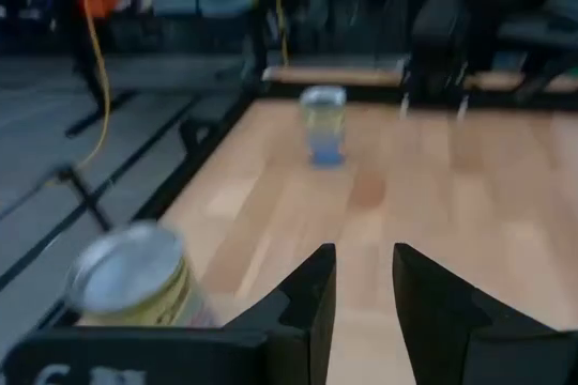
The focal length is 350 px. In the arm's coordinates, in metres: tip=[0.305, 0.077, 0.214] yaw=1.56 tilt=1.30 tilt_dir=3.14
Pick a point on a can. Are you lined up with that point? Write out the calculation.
Can: pixel (131, 287)
Where the gripper would land if lowered straight down: below the image
Offset right in the image ≈ -0.131 m
Offset up in the image ≈ 0.056 m
Image right, in the arm's axes = (cos(yaw), sin(yaw)) = (cos(1.56), sin(1.56)) = (0.011, 1.000)
Image up, in the arm's axes = (-sin(yaw), cos(yaw)) = (-1.000, 0.011)
Move = offset right · image right + offset up · image up = -0.131 · (0.011, 1.000) + 0.056 · (-1.000, 0.011) = (-0.057, -0.130) m
New position = tip + move = (0.305, 0.077) + (-0.057, -0.130) = (0.248, -0.053) m
Length of the move = √((-0.057)² + (-0.130)²) = 0.142 m
Lined up (within 0.02 m)? 0.142 ≥ 0.02, so no
